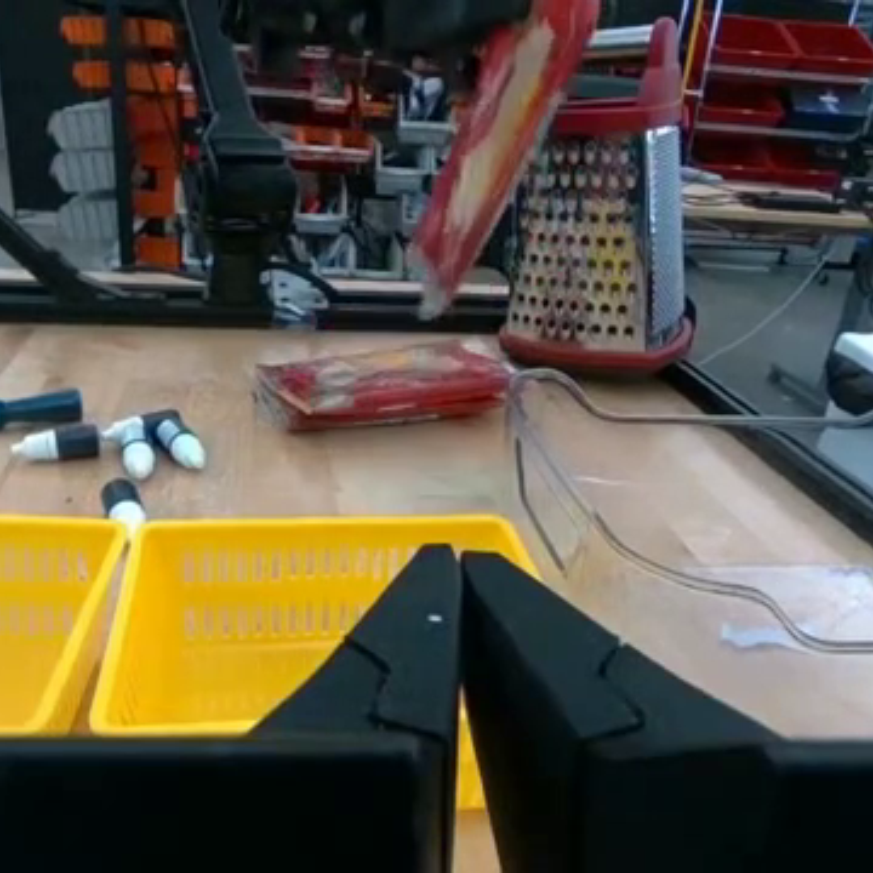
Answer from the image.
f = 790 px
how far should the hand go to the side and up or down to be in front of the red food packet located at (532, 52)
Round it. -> 3 inches right / 4 inches up.
